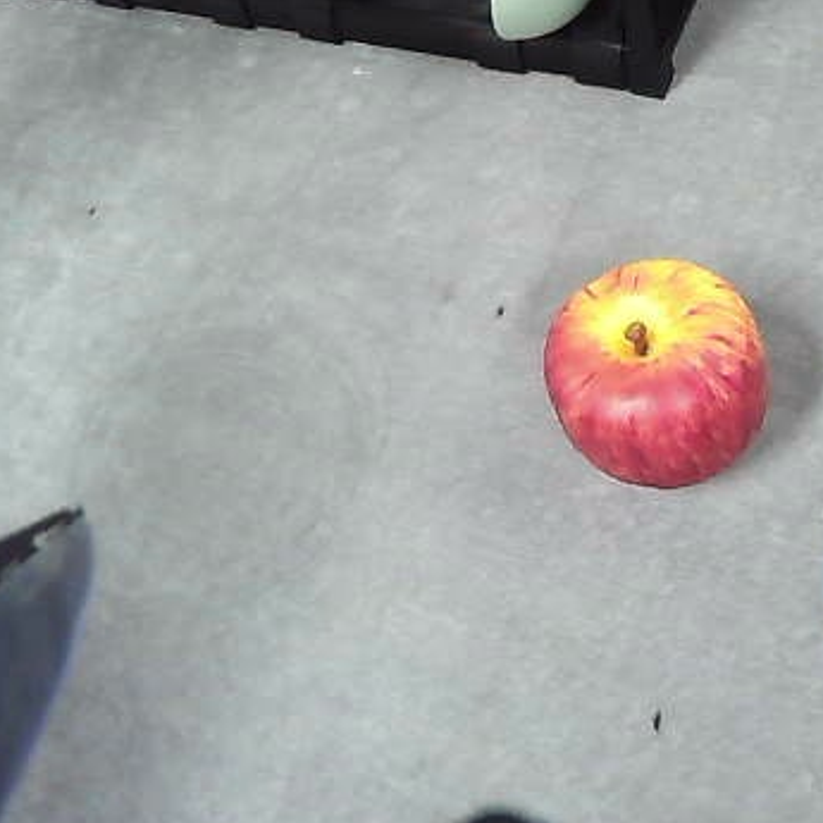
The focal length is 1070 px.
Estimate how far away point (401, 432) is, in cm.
41.1
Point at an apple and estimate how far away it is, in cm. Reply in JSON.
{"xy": [654, 368], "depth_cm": 32.7}
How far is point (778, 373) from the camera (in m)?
0.384
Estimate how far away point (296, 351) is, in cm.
44.1
